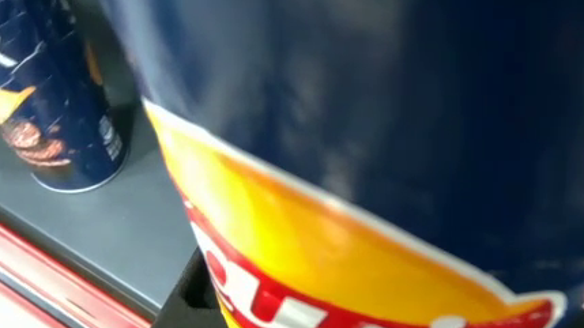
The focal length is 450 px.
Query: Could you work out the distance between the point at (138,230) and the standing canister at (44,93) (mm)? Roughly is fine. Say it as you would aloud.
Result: One hundred four millimetres.
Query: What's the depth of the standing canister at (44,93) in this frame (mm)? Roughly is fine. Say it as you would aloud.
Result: Two hundred fifty-three millimetres.
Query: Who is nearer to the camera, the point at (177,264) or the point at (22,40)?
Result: The point at (22,40).
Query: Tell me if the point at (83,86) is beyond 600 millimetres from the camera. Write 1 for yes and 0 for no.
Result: 0
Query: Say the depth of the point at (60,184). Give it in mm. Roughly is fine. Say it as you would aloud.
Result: Three hundred twenty-two millimetres.
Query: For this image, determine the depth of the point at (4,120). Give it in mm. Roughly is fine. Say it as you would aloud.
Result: Two hundred sixty millimetres.
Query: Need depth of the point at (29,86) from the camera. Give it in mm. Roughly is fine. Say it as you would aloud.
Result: Two hundred forty-five millimetres.
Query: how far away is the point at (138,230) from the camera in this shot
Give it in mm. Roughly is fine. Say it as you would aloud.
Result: Three hundred nine millimetres.
